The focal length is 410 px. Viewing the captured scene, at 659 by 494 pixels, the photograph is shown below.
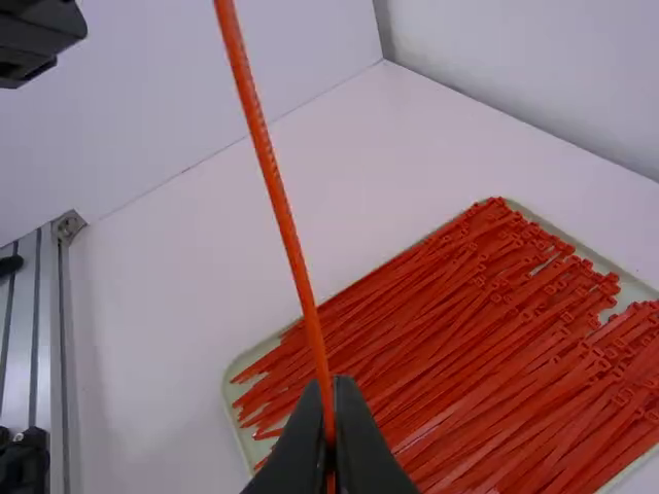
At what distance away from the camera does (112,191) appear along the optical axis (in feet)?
2.169

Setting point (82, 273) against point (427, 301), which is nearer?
point (427, 301)

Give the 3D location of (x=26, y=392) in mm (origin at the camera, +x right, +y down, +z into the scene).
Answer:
(-327, 152, 429)

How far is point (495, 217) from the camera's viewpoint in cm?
43.7

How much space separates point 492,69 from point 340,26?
0.276m

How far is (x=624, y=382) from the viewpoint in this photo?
304 mm

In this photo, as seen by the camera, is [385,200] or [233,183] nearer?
[385,200]

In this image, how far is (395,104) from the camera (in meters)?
0.656

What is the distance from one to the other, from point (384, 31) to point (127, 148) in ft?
1.653

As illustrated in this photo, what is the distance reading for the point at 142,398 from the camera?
42.5 centimetres

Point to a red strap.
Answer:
(277,196)

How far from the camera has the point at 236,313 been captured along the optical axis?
18.28 inches

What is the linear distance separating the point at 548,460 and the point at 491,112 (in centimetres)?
46.2

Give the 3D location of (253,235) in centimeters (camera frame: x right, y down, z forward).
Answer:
(-10.3, -2.2, 54.2)

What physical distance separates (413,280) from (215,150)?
45.7cm

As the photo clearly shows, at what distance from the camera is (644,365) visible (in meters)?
0.309

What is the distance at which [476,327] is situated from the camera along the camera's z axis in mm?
365

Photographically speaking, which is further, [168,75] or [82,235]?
[82,235]
